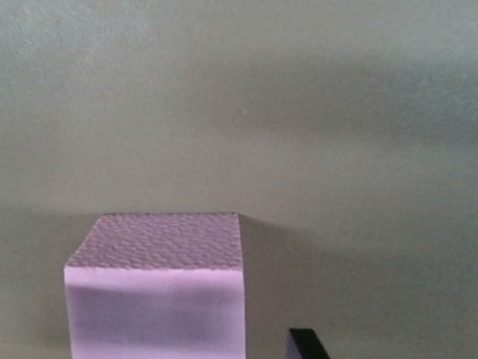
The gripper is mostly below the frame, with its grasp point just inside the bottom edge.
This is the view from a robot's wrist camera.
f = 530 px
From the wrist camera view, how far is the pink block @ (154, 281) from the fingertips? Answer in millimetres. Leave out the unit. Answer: 24
